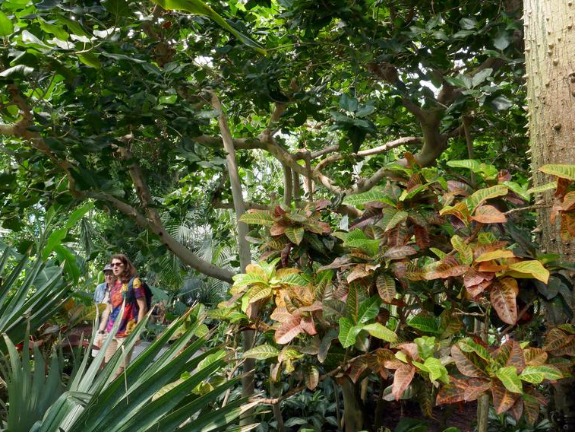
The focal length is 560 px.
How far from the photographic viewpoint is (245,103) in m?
4.66

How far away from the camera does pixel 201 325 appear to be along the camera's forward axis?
2467 millimetres

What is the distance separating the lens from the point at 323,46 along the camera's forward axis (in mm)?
4103

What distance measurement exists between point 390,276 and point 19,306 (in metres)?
1.51

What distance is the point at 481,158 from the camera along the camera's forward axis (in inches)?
196

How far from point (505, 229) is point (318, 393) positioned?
3.32 metres

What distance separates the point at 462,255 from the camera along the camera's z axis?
179cm

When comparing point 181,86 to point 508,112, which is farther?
point 508,112

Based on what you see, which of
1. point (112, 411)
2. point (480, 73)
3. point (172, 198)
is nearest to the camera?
point (112, 411)

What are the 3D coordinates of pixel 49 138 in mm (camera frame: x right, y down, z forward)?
(-1086, -356, 2577)

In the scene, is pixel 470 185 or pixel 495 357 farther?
pixel 470 185

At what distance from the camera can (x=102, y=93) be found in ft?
12.5

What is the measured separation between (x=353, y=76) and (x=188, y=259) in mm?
1726

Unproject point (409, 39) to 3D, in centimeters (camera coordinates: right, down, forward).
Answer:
(73, -106, 336)

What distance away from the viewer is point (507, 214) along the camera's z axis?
5.89ft

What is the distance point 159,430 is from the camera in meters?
1.68

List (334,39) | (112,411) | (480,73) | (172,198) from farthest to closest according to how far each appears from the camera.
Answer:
(172,198) → (334,39) → (480,73) → (112,411)

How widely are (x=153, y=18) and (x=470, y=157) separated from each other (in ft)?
6.24

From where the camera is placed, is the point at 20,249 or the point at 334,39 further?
the point at 334,39

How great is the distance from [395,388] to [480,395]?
26 centimetres

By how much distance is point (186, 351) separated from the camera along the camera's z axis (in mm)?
1756

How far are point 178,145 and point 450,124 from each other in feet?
5.51

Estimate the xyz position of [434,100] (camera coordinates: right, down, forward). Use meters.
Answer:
(0.84, -0.66, 3.21)
